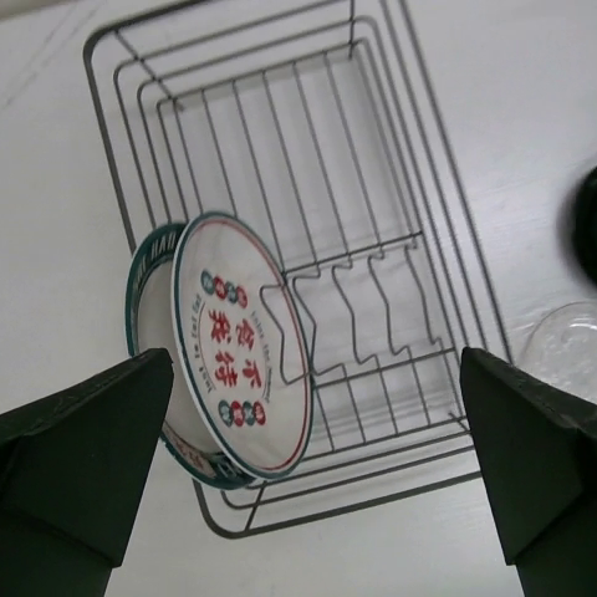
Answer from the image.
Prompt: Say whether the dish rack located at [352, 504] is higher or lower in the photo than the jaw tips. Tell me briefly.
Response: The dish rack located at [352, 504] is lower in the photo.

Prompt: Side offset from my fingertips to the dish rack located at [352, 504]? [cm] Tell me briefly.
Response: Probably 2.7cm right.

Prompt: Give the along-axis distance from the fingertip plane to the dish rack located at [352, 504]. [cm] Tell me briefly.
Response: 6.1cm more.

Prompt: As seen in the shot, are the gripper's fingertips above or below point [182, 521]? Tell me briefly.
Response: In the shot, the gripper's fingertips are above point [182, 521].

